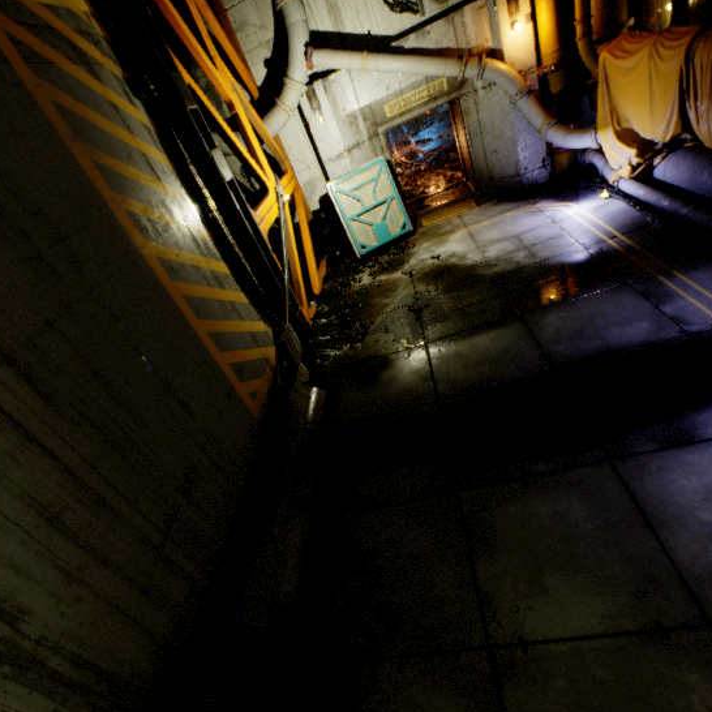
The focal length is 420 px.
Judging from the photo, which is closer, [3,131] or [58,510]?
[58,510]

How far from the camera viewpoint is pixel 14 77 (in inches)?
126

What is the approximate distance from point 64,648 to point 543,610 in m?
3.35

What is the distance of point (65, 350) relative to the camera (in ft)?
9.48

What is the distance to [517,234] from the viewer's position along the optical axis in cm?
901

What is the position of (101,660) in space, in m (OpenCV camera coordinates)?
(-1.58, 1.88, 2.45)

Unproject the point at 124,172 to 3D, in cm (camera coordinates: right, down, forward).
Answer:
(-233, -183, 415)

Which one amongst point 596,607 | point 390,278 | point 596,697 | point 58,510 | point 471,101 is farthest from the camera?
point 471,101

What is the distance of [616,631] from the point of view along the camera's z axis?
3.05 m

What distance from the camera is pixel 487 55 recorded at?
31.5 ft

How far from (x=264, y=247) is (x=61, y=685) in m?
6.43

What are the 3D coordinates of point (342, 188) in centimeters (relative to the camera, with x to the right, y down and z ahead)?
(-38, -416, 1056)

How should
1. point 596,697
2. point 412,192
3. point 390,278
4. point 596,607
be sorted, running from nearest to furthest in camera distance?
point 596,697 < point 596,607 < point 390,278 < point 412,192

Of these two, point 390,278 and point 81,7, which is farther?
point 390,278

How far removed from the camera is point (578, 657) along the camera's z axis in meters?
3.00

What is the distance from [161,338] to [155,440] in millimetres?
1010

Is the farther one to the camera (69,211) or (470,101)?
(470,101)

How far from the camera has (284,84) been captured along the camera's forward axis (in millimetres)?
9527

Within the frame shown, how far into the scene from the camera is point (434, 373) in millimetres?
6241

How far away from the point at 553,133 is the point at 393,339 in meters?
6.03

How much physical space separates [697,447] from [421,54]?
950cm

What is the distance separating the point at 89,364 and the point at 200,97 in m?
5.48

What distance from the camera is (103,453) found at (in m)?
2.92
